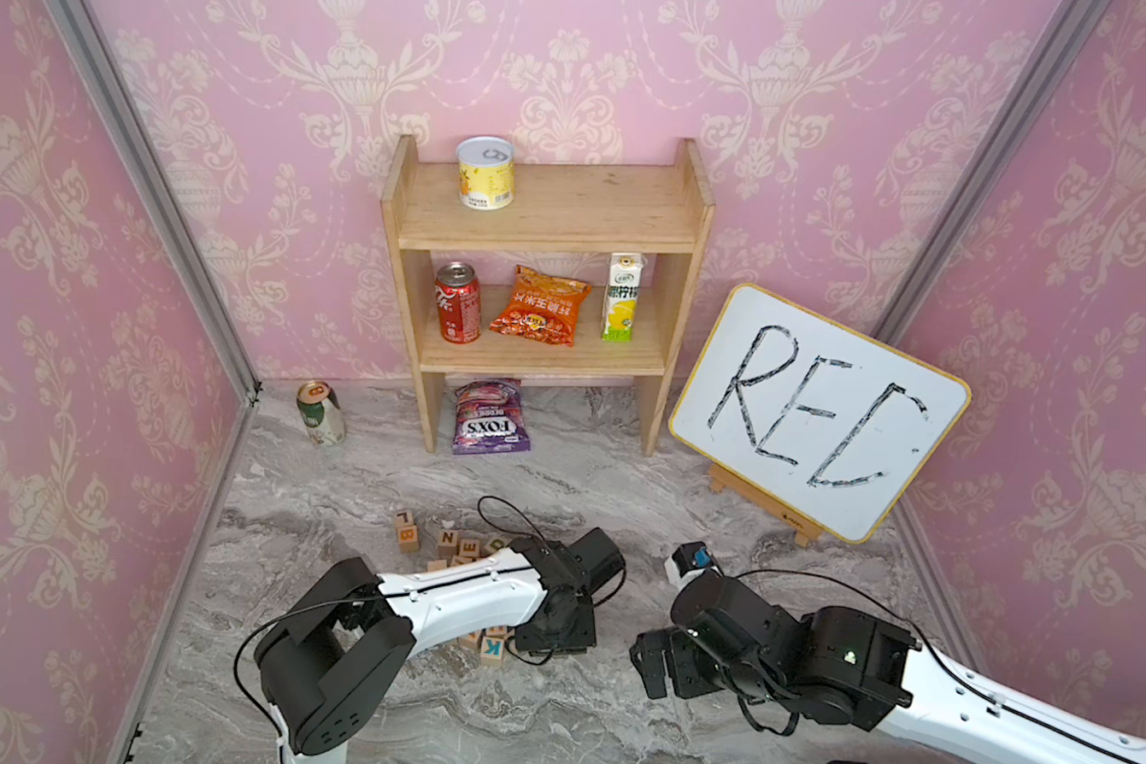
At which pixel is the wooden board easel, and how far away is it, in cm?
(804, 530), 97.2 cm
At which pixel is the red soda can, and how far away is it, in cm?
(458, 289), 90.8 cm
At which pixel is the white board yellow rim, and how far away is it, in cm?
(814, 426), 93.7 cm
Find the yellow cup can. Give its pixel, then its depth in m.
(485, 163), 0.800 m
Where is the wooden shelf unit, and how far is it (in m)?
(664, 211), 0.842 m
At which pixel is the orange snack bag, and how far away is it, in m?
(543, 307), 0.986 m
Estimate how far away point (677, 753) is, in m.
0.815
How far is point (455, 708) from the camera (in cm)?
85.4
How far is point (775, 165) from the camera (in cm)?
92.5
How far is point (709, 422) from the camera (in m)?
1.044
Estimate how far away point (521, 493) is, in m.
1.072
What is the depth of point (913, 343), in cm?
110.4
